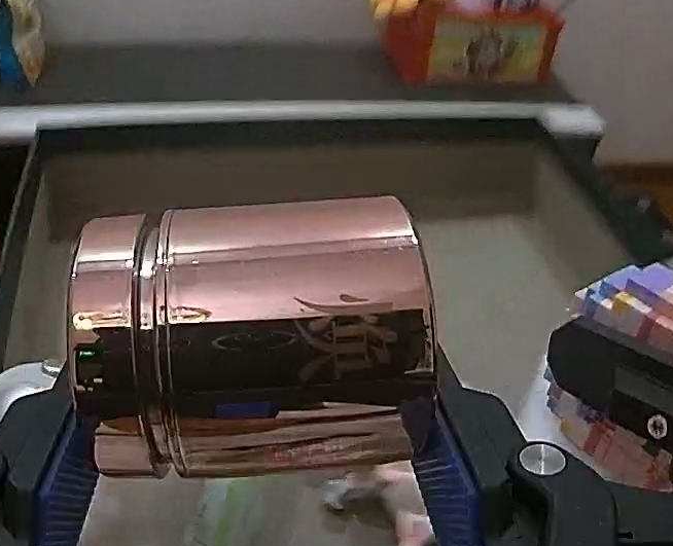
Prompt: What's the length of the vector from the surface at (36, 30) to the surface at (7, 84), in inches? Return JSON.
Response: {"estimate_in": 4.5}

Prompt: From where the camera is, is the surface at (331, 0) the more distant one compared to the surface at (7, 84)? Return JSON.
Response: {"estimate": true}

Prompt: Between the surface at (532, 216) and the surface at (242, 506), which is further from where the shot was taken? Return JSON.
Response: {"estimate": "surface at (532, 216)"}

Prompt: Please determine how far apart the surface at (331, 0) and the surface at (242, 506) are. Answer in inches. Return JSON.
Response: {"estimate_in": 47.1}

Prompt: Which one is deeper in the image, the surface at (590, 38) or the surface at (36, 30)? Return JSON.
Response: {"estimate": "surface at (590, 38)"}

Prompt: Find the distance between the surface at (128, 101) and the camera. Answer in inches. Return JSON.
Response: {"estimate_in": 38.9}

